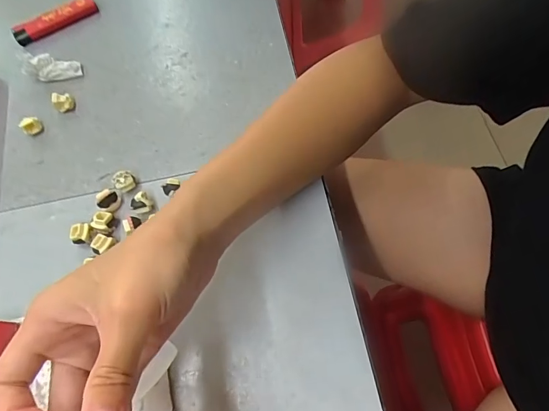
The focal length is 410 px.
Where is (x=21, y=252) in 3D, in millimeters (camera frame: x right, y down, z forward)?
(-191, 36, 320)

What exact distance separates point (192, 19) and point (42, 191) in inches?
8.09

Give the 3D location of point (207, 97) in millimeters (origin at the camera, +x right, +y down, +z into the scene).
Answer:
(-57, -93, 354)

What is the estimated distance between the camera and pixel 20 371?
0.192 metres

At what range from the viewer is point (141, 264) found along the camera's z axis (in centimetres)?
19.5

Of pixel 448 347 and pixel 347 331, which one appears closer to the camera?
pixel 347 331

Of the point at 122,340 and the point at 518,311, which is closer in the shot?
the point at 122,340

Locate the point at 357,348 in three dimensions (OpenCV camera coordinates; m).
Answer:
(0.055, 0.095, 0.264)

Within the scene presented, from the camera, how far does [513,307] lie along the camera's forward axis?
510 millimetres

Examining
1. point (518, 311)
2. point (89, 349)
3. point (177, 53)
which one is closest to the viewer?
point (89, 349)

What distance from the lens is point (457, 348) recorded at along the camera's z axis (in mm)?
569

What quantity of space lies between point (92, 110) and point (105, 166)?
60mm

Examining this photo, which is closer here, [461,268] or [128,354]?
[128,354]

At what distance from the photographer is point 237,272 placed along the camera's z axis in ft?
0.949

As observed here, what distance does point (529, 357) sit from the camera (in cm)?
50.4

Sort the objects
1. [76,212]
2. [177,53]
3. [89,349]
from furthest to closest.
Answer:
1. [177,53]
2. [76,212]
3. [89,349]

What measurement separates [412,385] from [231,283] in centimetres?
61.9

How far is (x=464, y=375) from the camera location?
0.568 m

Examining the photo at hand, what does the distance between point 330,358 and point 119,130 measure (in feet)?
0.822

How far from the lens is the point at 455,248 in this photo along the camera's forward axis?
40.5cm

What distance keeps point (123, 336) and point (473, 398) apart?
54.5 centimetres

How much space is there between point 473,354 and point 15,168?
56.7cm

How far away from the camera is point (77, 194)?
0.330m
